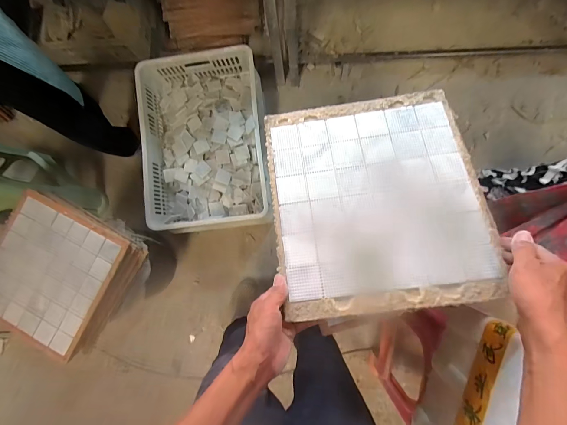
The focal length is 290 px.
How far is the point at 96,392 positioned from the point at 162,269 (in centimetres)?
43.5

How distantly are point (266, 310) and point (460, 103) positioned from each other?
1.075m

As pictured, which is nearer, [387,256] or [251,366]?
[251,366]

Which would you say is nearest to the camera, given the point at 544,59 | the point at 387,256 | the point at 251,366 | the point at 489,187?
the point at 251,366

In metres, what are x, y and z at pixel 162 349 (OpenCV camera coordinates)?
(-0.425, 0.484, 1.005)

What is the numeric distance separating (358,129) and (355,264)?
0.740ft

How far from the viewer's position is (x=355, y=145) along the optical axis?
472 millimetres

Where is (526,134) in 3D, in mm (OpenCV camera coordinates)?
(857, -275, 1009)

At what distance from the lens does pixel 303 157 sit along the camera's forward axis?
474 millimetres

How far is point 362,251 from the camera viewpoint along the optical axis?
420 mm

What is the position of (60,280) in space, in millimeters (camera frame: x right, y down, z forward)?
(-472, 144, 605)

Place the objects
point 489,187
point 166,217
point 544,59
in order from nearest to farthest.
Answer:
point 489,187 → point 166,217 → point 544,59

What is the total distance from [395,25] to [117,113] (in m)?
1.066

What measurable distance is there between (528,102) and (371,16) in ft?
2.082

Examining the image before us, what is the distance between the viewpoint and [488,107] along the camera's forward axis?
1010mm

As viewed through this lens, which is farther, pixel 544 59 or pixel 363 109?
pixel 544 59

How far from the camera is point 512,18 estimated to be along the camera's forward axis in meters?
1.028

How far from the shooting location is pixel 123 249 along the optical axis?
64.7 centimetres

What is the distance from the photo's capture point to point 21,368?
0.875 metres

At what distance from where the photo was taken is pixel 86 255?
62.5 cm

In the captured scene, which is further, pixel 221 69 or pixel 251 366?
pixel 221 69

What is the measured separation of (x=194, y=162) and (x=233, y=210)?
0.190 meters

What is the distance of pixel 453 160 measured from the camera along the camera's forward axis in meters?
0.444
